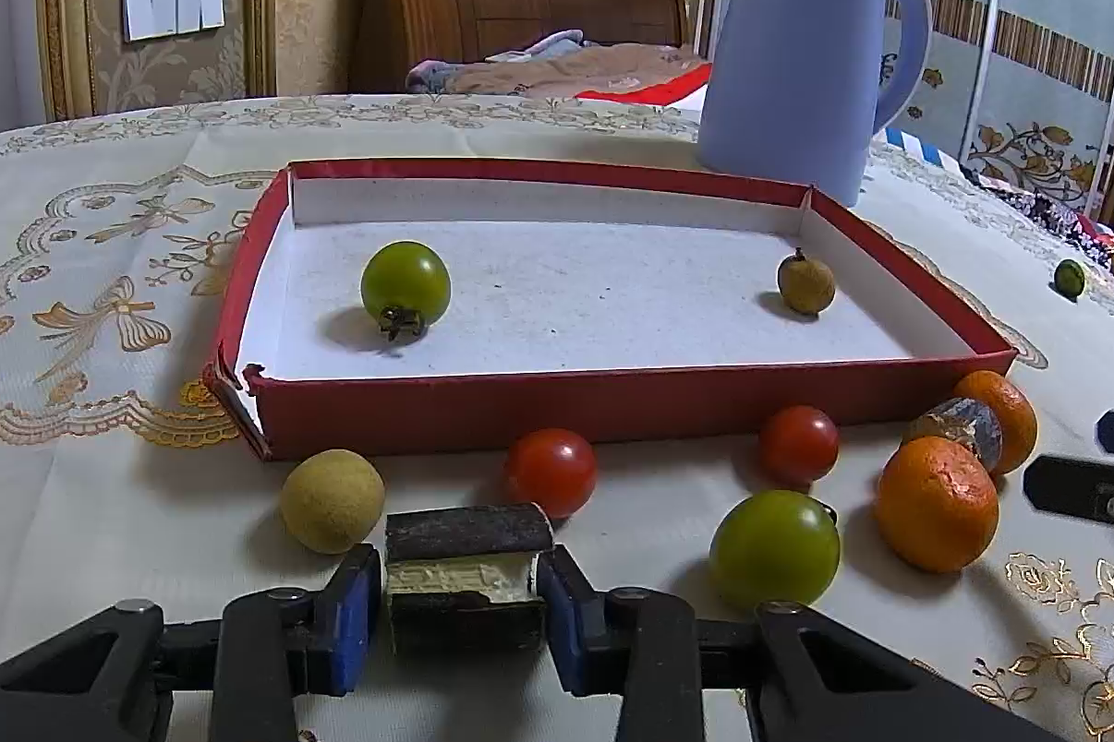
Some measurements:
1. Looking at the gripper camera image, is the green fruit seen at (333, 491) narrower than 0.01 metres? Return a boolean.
false
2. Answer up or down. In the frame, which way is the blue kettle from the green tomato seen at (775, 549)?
up
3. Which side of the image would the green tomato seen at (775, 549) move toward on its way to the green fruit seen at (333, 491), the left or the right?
left
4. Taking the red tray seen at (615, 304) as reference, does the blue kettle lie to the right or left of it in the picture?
right
